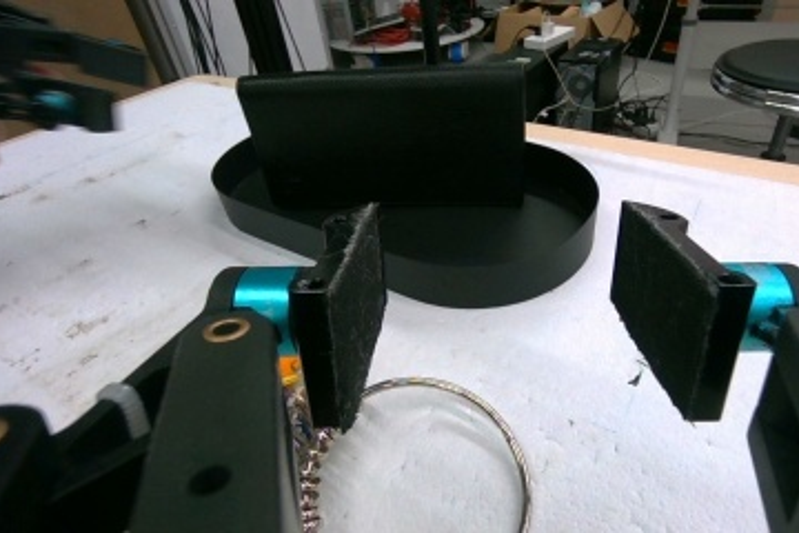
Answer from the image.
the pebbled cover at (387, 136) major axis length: 18.4 centimeters
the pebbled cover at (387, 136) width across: 9.1 centimeters
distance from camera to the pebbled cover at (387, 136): 32.1 centimeters
